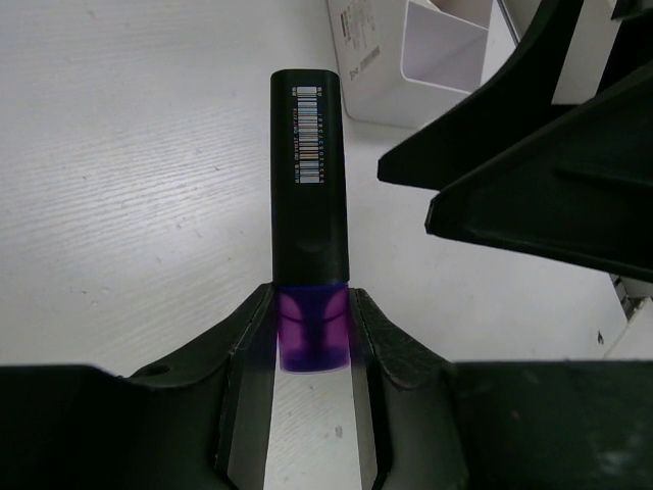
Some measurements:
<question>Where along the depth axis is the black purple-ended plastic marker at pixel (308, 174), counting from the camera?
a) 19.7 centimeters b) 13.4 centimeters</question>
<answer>b</answer>
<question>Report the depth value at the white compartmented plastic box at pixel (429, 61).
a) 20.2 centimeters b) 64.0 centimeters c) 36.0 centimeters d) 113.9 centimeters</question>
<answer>c</answer>
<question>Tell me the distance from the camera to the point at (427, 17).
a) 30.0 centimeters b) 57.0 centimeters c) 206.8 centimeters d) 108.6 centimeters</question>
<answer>a</answer>
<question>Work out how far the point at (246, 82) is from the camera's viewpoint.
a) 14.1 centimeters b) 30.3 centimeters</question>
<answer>b</answer>
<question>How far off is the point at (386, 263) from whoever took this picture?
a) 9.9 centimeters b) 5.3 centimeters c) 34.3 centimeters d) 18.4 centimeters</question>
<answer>c</answer>
